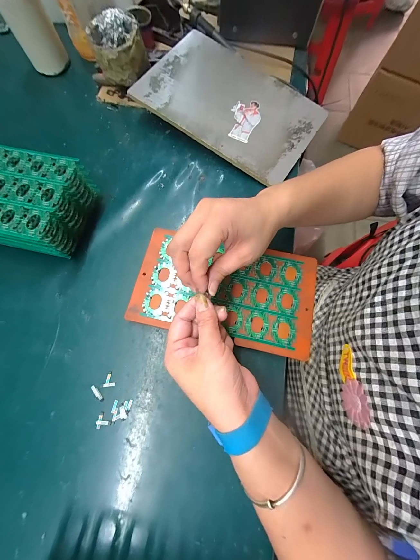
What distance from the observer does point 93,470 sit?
0.835 feet

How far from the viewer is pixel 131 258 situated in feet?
1.099

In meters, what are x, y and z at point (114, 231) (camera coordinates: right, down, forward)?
(-0.150, -0.076, 0.348)

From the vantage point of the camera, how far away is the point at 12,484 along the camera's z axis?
250 millimetres

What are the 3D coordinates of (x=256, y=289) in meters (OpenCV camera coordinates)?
(0.063, 0.013, 0.300)

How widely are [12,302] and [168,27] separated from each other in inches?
23.48

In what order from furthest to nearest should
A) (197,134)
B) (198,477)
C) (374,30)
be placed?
(374,30), (197,134), (198,477)

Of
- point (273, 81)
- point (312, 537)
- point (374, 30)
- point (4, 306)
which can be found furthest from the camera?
point (374, 30)

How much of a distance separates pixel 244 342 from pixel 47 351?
259 millimetres

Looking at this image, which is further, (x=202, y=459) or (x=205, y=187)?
(x=205, y=187)

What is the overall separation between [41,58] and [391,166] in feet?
2.082

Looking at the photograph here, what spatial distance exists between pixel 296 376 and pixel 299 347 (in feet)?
0.251

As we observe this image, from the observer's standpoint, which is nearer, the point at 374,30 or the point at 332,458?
the point at 332,458

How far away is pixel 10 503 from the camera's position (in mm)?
246

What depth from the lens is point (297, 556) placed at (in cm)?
18.2

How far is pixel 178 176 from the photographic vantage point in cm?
37.9

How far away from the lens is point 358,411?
0.202 meters

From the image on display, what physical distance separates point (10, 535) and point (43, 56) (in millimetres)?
731

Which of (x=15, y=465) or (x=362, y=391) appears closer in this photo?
(x=362, y=391)

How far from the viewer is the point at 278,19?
51.7 cm

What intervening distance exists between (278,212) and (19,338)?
0.365 meters

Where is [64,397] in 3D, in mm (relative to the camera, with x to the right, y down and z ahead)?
(-183, 148, 280)

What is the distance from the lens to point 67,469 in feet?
0.837
